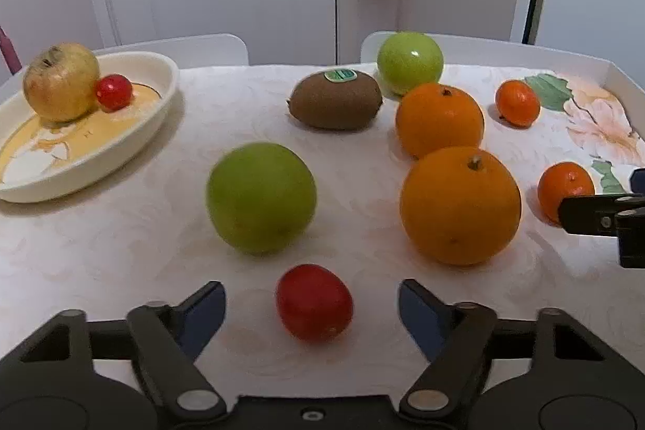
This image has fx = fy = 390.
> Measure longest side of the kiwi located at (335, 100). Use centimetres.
6.6
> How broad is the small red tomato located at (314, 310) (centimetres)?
3.4
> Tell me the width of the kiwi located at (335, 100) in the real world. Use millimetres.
44
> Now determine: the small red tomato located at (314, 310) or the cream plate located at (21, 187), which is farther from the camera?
cream plate
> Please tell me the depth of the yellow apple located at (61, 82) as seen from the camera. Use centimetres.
25.8
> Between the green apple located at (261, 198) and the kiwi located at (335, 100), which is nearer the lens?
green apple
